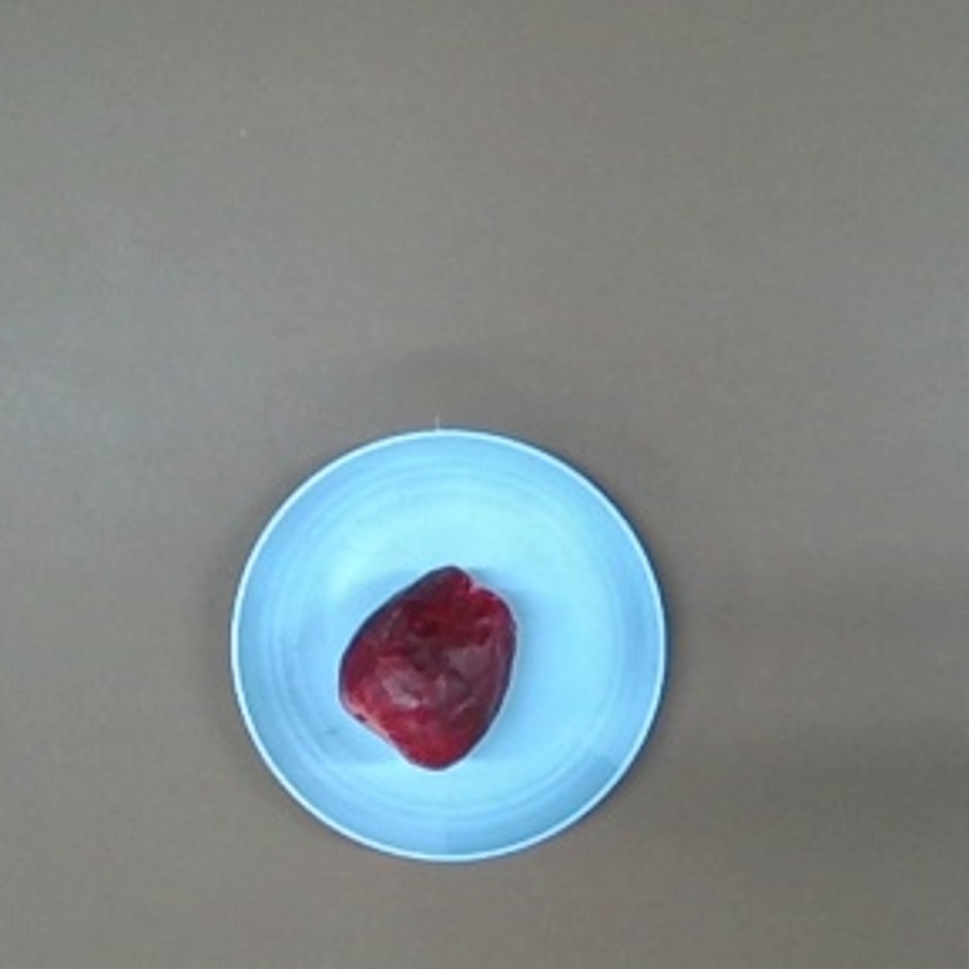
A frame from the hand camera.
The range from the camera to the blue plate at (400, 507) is 60.5 centimetres.
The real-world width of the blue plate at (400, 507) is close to 19.9 centimetres.
